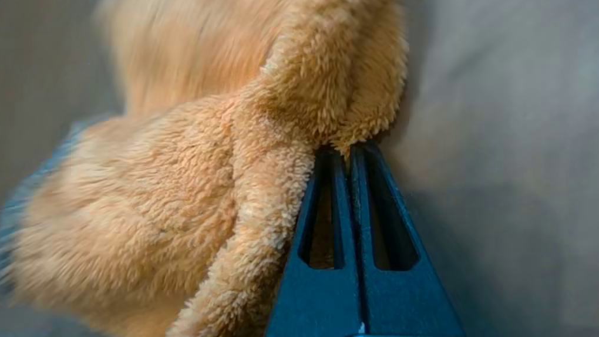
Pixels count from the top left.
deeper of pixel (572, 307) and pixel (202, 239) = pixel (202, 239)
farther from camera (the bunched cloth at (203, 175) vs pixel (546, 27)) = the bunched cloth at (203, 175)
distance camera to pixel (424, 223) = 0.126 metres
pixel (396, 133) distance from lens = 0.128 metres
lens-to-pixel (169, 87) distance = 0.181 metres
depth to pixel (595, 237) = 0.100 metres
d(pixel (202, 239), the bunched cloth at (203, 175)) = 0.025 metres
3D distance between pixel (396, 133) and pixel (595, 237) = 0.064 metres
